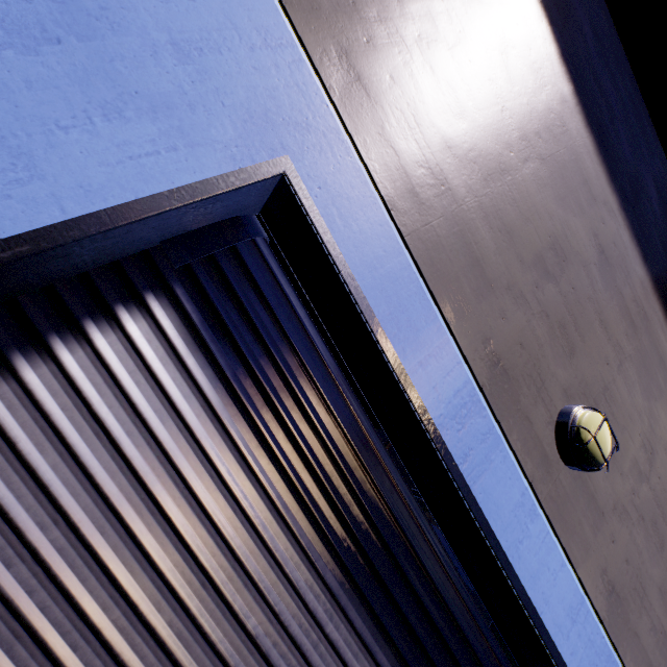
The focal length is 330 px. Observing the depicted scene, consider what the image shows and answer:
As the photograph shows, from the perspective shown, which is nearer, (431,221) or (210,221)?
(210,221)

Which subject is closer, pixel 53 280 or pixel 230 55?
pixel 53 280

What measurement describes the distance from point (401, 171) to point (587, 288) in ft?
6.96

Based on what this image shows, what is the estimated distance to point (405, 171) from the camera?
6.82 ft

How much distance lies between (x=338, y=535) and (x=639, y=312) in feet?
12.1

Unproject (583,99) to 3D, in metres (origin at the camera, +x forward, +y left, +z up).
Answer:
(3.46, -2.59, 2.43)

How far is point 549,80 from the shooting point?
125 inches

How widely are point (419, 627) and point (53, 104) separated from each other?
3.20 metres

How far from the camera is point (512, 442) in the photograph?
220cm

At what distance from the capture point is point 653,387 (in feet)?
10.9

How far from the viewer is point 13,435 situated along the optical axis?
4.31ft

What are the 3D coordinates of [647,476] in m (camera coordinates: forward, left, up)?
(3.00, -2.82, -1.29)

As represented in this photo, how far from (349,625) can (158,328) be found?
6.25 ft

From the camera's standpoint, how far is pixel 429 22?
241 centimetres

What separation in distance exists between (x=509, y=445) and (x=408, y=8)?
3058mm

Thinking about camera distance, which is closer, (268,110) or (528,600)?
(268,110)

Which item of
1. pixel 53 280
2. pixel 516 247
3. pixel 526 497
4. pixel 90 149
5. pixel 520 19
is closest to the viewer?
pixel 90 149

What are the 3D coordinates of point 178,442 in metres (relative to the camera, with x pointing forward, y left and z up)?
(1.58, 0.73, -0.52)

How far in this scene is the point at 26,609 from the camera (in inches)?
49.7

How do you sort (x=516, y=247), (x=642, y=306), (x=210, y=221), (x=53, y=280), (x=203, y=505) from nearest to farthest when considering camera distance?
1. (x=53, y=280)
2. (x=203, y=505)
3. (x=210, y=221)
4. (x=516, y=247)
5. (x=642, y=306)

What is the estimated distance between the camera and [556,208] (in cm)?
289

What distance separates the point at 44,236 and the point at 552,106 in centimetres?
405

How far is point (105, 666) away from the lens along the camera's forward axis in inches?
53.0
